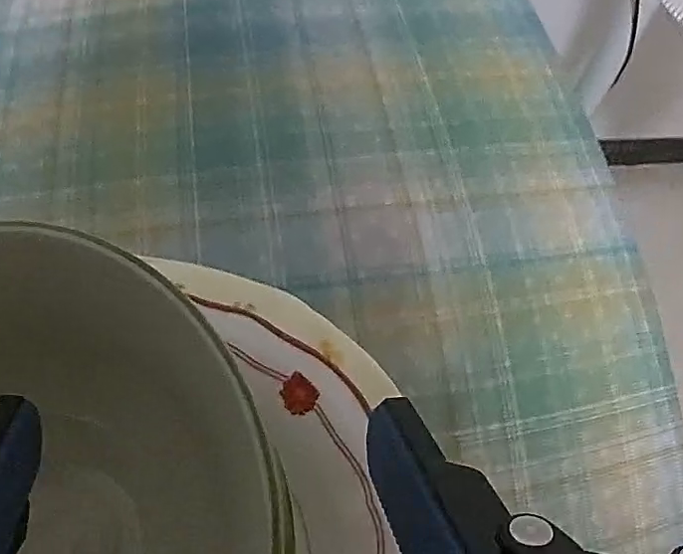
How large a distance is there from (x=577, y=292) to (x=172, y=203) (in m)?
0.187

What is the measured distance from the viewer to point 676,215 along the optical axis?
1.160 metres

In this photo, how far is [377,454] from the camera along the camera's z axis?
0.114 meters

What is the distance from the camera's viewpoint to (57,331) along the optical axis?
12.4cm

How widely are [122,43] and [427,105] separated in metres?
0.169

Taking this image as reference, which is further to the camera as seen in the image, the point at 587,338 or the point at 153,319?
the point at 587,338

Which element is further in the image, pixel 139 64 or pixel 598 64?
pixel 598 64

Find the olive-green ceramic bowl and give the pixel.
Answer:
[54, 466]

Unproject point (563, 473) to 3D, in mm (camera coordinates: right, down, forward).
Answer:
(93, 78, 230)

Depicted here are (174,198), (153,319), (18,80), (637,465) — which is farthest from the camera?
(18,80)

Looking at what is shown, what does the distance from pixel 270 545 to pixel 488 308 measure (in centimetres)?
18.8

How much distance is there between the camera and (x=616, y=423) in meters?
0.240

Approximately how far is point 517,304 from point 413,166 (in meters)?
0.080

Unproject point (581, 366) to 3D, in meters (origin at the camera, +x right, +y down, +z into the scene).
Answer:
(0.105, 0.038, 0.249)

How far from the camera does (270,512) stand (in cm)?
8.8

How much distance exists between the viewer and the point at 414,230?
26.9 cm

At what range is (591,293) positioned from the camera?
0.263 meters

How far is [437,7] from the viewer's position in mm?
331
